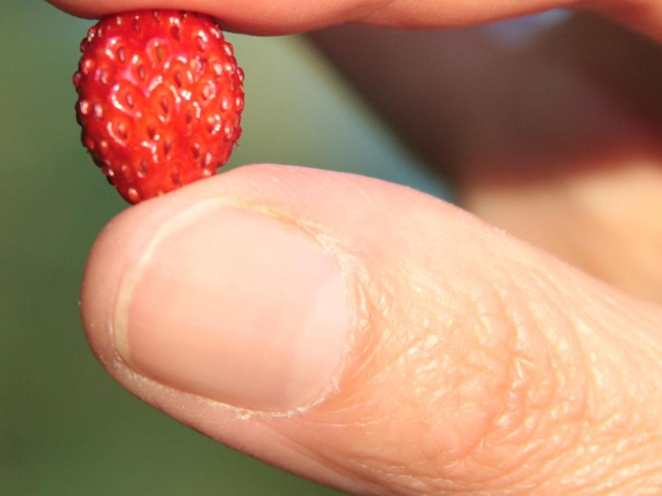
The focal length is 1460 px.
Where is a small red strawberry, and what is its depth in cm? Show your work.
Location: (158, 99)
Edge pixels: (156, 9), (158, 193)
Apparent size = √((158 − 156)² + (193 − 9)²) = 184 px
Physical size ≈ 1.2 cm
Distance from the camera = focal length × physical size / apparent size = 1460 × 1.2 / 184 = 9.5 cm
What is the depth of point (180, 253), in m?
0.09
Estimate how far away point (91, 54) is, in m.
0.10
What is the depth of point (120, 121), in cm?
9.5
